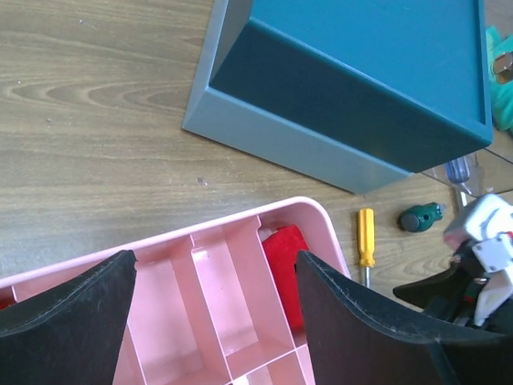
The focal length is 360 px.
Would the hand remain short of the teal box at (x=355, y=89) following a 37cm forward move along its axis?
No
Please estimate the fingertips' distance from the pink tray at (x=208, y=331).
15.5cm
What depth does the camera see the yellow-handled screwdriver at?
41.8cm
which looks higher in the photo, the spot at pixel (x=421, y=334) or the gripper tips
The gripper tips
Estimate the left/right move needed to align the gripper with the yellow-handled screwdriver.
16.9cm right
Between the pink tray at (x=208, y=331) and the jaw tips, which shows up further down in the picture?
The pink tray at (x=208, y=331)
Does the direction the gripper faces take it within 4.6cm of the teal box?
No
